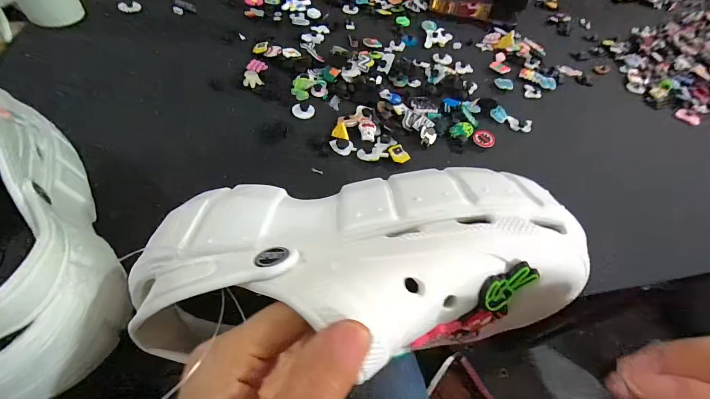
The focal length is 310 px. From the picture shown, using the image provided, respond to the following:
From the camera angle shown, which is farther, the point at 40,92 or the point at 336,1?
the point at 336,1

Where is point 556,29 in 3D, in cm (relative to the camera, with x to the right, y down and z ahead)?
(37.4, -31.4, 58.3)

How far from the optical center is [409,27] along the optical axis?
1.711ft

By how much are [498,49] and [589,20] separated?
0.280 m

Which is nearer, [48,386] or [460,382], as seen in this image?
[48,386]

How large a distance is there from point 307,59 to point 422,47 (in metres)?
0.189

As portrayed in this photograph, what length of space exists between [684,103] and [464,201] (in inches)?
21.66

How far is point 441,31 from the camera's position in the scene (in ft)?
1.712

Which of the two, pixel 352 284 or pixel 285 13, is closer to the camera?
pixel 352 284

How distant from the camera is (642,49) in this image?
1.830 ft

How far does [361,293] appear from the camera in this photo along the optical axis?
0.124 m

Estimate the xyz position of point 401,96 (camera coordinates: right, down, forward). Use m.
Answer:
(0.059, -0.131, 0.401)

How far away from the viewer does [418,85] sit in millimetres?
434

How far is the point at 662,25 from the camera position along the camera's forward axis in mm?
634

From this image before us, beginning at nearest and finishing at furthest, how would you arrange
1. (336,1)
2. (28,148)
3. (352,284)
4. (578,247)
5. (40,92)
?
(352,284)
(578,247)
(28,148)
(40,92)
(336,1)

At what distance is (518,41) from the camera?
1.699 feet

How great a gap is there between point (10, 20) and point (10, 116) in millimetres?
413

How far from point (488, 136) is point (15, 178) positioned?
1.338ft

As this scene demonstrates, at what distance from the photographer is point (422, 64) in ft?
1.523

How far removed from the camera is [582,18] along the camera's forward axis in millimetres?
624

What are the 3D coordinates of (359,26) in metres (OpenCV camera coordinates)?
(0.008, -0.283, 0.514)

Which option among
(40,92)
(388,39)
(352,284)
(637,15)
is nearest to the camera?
(352,284)

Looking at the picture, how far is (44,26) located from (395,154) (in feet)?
1.579
